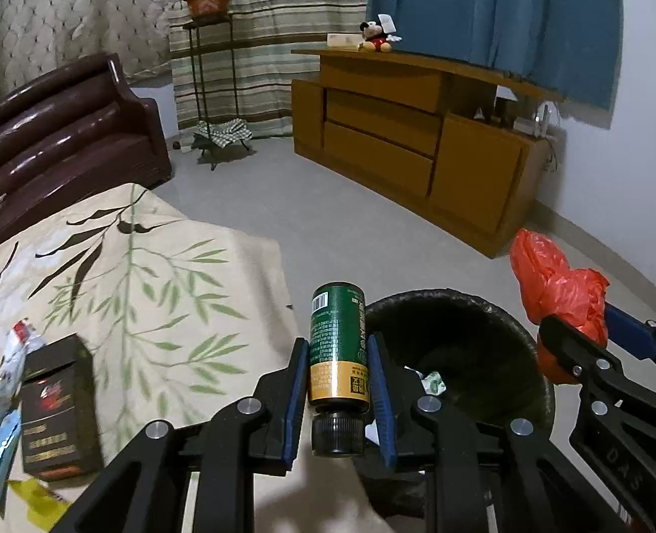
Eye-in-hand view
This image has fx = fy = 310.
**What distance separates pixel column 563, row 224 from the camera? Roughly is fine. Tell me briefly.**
Roughly 1.22 m from the viewpoint.

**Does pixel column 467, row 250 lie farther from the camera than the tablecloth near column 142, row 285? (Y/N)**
Y.

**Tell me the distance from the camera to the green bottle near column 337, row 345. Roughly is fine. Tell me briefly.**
Estimated at 0.11 m.

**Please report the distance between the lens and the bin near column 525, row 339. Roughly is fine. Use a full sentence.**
The camera is 0.28 m from the bin near column 525, row 339.

